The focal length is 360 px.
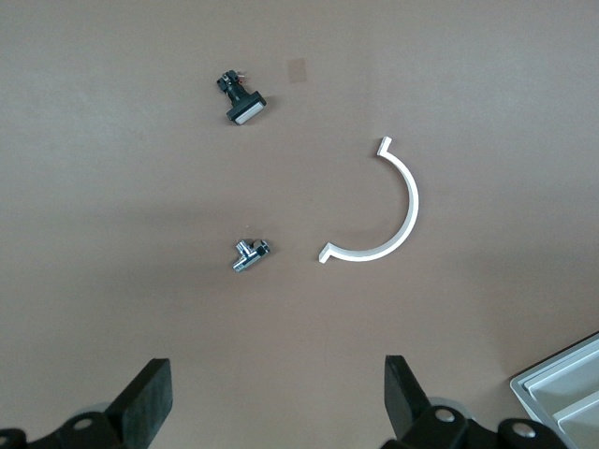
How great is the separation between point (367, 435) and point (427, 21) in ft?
2.066

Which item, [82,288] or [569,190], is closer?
[569,190]

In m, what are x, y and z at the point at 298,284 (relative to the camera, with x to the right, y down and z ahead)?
(-0.006, 0.085, 0.546)

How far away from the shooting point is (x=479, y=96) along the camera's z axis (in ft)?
1.570

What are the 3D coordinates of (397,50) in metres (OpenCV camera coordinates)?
(0.124, -0.232, 0.470)

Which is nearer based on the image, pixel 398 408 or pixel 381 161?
pixel 398 408

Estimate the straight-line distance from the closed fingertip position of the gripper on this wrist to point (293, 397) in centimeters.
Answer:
47.6

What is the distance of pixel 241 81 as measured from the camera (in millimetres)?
485

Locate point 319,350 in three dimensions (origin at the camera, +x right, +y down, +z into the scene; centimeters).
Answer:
(2.7, 19.2, 57.0)

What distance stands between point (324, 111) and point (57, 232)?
1.420ft

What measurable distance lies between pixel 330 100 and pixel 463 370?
0.460 meters

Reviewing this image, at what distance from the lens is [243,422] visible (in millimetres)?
604

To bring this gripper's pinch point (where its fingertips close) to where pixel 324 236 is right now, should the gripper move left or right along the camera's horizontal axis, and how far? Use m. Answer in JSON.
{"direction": "right", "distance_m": 0.042}

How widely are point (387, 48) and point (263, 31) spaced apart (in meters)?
0.163

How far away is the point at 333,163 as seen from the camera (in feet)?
1.655

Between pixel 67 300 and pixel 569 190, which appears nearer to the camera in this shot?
pixel 569 190

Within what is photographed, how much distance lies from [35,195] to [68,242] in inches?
3.26

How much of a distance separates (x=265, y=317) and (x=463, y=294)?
302mm

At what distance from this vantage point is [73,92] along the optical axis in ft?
1.624

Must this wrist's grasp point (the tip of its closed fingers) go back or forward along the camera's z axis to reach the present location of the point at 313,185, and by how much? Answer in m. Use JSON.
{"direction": "forward", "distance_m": 0.348}

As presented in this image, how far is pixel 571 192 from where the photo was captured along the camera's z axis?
50.2cm

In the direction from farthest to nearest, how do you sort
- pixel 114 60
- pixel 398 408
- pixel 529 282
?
pixel 529 282
pixel 114 60
pixel 398 408

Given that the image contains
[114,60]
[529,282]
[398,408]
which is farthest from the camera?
[529,282]

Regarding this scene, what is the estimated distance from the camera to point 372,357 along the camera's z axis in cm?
56.9

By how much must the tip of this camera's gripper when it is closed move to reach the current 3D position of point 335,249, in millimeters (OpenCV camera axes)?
(58, -32, 359)

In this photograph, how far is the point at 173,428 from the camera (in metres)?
0.611

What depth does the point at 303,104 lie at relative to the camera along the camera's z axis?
0.489 m
